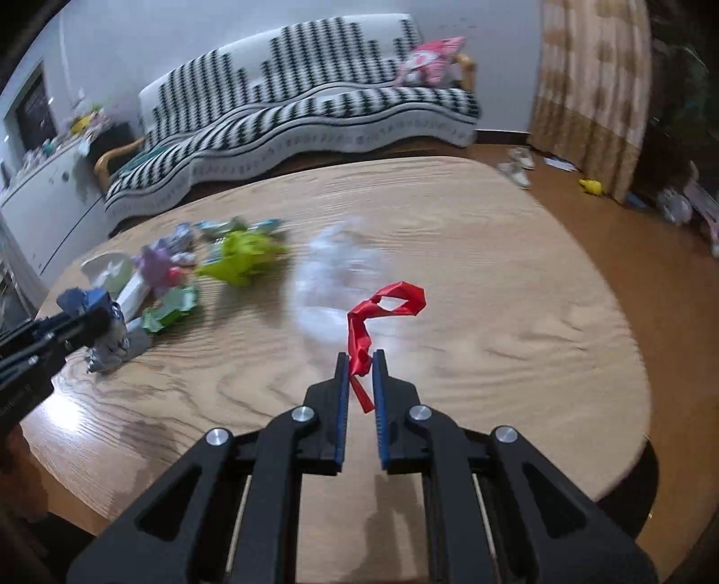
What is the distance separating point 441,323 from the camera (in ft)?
0.701

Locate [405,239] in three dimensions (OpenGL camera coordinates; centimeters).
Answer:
(4.8, 5.9, -28.7)

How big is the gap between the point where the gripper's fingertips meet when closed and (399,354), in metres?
0.077

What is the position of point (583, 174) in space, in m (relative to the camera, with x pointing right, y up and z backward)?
(1.524, 0.827, -1.288)

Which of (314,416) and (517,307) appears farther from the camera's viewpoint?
(517,307)

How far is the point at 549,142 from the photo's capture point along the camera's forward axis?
1.403 m

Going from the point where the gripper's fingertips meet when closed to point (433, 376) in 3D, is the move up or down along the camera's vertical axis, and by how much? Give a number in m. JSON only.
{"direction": "down", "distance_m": 0.022}

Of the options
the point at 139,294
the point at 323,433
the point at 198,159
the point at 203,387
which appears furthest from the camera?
the point at 198,159

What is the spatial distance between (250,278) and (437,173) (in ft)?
1.037

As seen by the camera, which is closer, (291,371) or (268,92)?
(291,371)

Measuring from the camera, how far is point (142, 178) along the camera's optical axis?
0.784 meters

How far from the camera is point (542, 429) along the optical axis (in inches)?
5.60

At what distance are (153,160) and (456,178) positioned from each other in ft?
3.904

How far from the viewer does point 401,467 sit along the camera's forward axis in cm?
6.6

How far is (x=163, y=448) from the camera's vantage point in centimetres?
16.0

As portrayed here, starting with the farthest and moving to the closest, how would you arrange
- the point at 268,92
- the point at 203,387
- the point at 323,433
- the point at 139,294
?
the point at 268,92
the point at 139,294
the point at 203,387
the point at 323,433

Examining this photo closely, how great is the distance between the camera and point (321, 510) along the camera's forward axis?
5.19 inches

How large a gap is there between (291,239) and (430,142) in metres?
0.817

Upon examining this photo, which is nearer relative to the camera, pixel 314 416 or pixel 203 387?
pixel 314 416

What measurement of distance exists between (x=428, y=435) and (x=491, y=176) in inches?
16.59

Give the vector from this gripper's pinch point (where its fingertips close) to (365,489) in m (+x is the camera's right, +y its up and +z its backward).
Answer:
(0.002, -0.084, -0.010)

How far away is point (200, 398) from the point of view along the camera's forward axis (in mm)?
192

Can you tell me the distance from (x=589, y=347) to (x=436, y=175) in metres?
0.321

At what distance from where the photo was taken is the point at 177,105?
98.4cm

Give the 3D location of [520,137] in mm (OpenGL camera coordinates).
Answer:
(1198, 1179, -1560)

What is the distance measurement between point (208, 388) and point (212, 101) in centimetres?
150.4

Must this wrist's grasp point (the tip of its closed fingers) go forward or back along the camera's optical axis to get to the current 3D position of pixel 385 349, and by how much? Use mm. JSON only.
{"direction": "forward", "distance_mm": 76}
